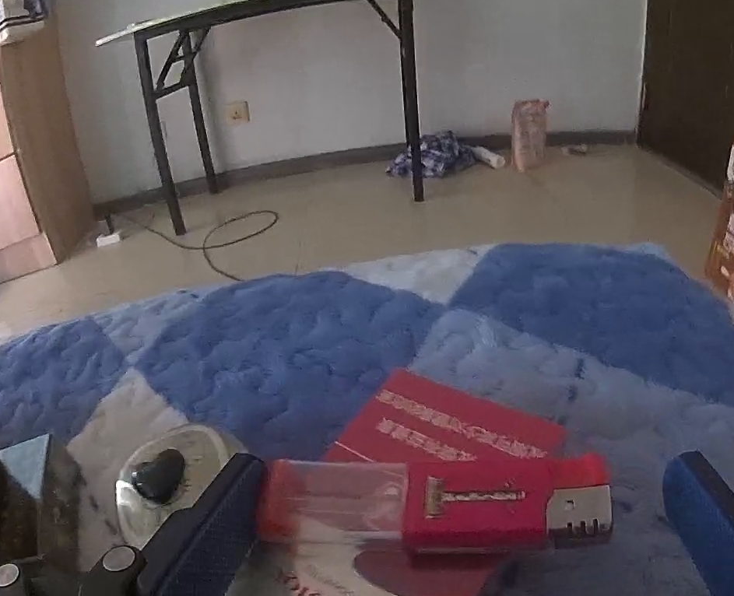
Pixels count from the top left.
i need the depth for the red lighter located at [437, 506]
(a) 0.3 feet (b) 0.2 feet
a
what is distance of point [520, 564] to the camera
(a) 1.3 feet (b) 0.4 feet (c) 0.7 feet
b
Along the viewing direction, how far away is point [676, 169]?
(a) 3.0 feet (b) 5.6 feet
b
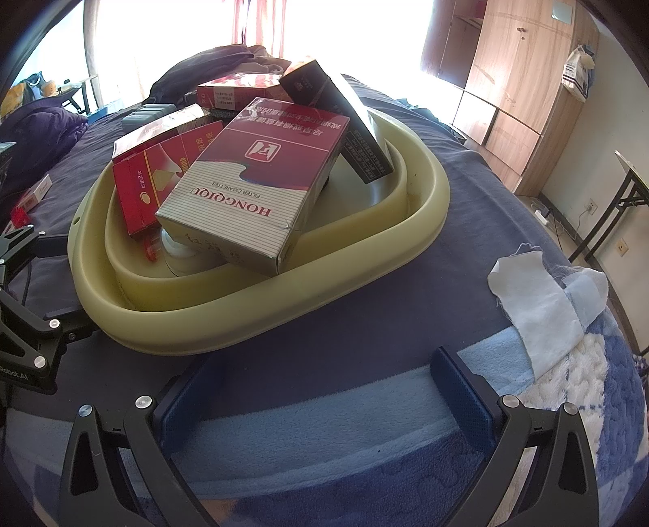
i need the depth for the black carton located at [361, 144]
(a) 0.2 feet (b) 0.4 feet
b
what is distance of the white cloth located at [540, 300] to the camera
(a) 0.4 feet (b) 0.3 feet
a
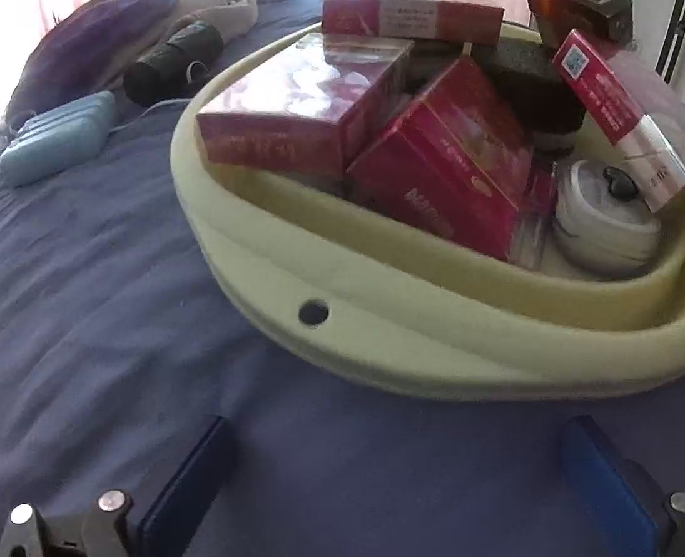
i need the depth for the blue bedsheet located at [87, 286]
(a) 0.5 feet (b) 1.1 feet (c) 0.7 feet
a
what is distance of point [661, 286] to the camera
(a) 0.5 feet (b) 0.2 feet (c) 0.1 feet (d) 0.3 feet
d
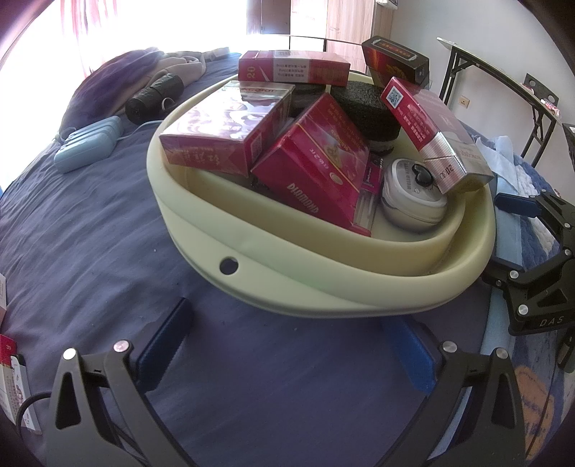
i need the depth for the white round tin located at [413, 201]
0.3 feet
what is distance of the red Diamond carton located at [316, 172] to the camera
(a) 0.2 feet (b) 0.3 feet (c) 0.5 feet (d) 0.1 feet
b
